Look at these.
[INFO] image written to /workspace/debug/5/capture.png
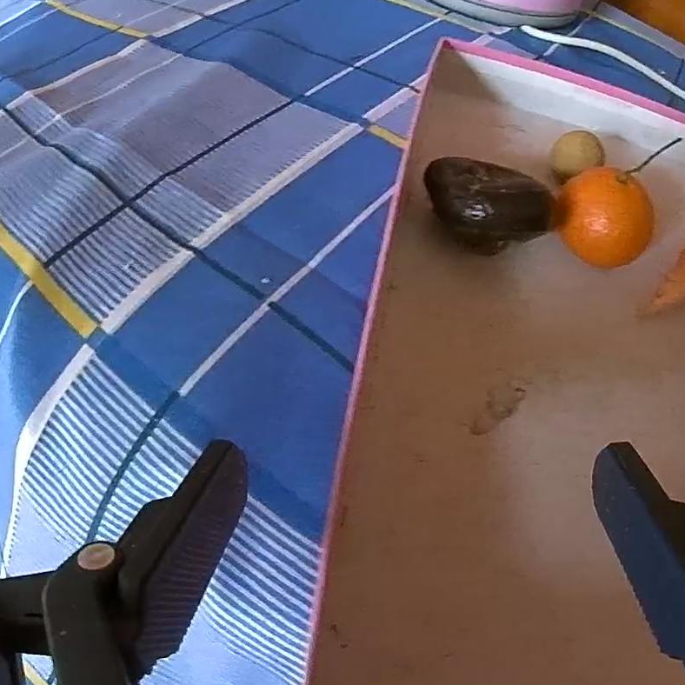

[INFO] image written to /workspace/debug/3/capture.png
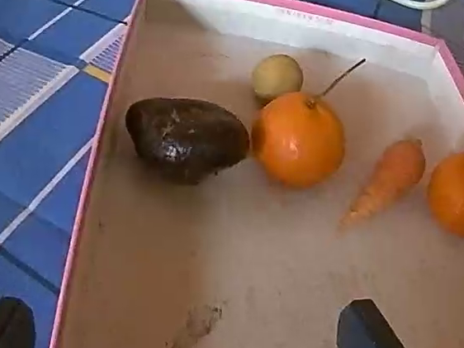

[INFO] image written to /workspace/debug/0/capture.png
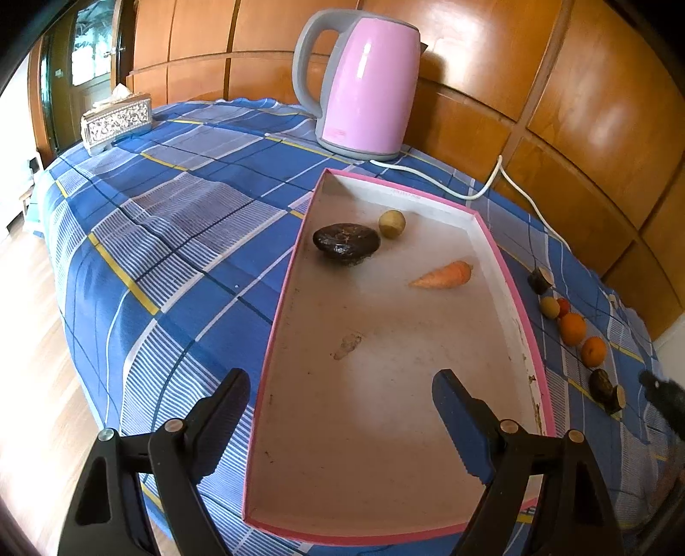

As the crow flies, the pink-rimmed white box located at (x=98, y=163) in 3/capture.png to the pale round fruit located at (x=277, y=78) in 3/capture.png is 10.5 cm.
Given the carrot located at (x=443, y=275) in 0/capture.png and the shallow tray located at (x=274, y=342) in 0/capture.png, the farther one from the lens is the carrot.
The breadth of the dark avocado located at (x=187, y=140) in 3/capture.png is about 4.8 cm.
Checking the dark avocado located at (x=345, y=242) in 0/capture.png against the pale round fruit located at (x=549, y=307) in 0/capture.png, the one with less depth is the dark avocado.
